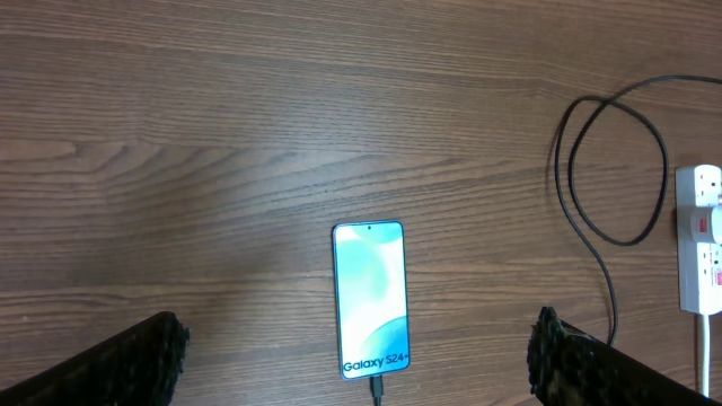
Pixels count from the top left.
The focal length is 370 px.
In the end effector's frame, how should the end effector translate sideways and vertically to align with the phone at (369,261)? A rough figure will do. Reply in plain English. The alignment correction needed for the phone at (369,261) in the tool frame is 0.01 m right and 0.15 m down.
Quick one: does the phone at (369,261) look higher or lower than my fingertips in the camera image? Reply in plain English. The phone at (369,261) is higher in the camera image.
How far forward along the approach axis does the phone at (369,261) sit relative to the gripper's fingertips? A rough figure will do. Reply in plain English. Depth-wise, along the approach, the phone lies in front of the fingers by 0.24 m.
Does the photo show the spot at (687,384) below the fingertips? Yes.
